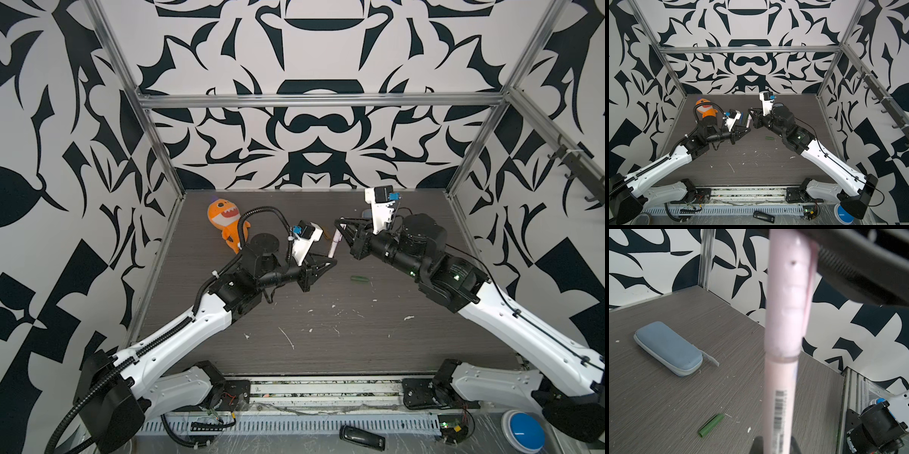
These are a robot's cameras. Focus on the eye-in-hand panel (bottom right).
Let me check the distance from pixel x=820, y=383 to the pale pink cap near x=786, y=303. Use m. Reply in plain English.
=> approx 0.579 m
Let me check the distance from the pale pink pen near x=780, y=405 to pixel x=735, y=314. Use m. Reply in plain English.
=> approx 0.678 m
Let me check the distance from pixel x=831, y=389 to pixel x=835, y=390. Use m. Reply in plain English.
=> approx 0.015 m
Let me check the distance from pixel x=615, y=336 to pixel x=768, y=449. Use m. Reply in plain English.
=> approx 0.548 m
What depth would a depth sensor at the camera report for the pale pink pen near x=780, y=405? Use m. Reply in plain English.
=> 0.056 m.
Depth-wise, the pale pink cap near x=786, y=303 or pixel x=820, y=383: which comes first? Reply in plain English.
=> The closer one is the pale pink cap near x=786, y=303.
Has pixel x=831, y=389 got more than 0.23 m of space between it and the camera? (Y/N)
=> Y
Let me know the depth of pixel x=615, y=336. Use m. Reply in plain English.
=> I'd estimate 0.470 m.
